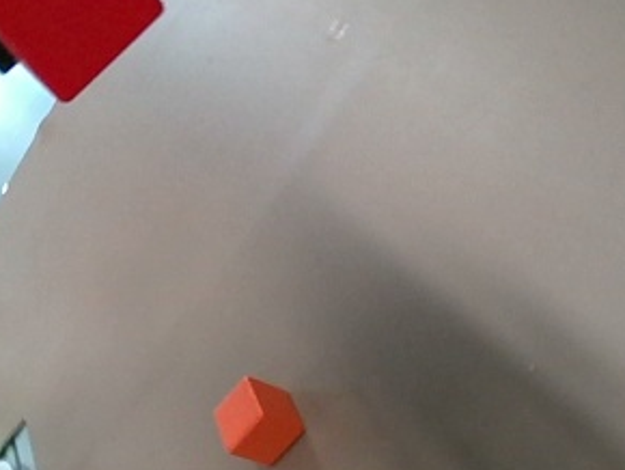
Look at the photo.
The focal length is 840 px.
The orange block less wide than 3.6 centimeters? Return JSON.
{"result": false}
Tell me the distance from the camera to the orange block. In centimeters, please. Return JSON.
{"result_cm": 68.1}
